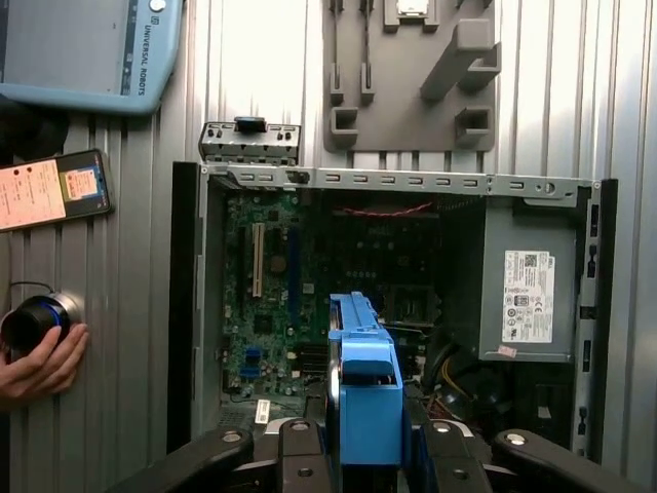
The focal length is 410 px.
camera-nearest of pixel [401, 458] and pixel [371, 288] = pixel [401, 458]
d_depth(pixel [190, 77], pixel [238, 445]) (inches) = 15.4
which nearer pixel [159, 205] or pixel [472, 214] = pixel [472, 214]
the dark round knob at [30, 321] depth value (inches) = 17.8
